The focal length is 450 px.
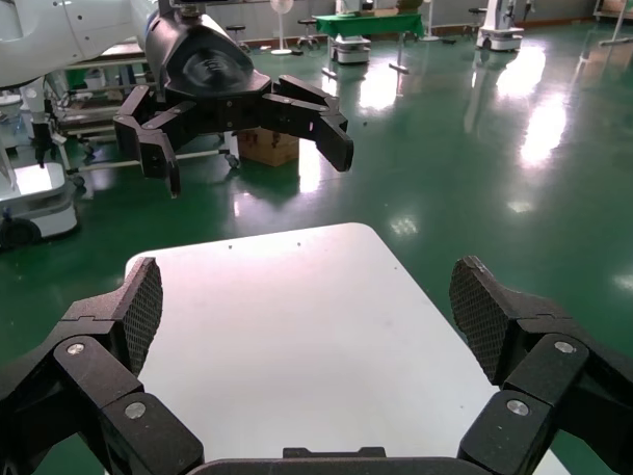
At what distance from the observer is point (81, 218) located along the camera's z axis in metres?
2.688

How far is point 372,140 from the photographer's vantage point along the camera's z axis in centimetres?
383.2

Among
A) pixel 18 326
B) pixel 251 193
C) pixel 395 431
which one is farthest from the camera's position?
pixel 251 193

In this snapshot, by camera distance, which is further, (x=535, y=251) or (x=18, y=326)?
(x=535, y=251)

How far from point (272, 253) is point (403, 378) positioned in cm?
41.3

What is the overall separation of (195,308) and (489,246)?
200.8 cm

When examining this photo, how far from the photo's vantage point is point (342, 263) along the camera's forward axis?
98.3 cm

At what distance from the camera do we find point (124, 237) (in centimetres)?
251.1

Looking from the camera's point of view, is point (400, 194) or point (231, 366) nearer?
point (231, 366)

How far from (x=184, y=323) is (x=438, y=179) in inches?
105.22

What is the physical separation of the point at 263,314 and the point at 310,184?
2.328 metres

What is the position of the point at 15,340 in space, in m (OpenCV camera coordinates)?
(-1.286, 0.439, 1.804)

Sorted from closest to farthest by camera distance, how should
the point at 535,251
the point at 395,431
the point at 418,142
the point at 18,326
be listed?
the point at 395,431
the point at 18,326
the point at 535,251
the point at 418,142

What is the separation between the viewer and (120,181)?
123.34 inches

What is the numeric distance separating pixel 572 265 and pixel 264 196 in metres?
1.754

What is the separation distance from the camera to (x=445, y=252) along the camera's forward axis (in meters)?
2.449

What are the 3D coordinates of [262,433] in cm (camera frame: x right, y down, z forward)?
(-7.7, 27.7, 62.7)

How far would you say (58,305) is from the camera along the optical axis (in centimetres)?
200.1

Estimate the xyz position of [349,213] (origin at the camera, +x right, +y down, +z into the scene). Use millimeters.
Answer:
(193, -144, 2783)

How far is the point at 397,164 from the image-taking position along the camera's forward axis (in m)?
3.420

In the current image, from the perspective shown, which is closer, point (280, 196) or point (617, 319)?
point (617, 319)

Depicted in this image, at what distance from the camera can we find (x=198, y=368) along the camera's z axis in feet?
2.362

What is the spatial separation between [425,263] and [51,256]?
6.532 feet
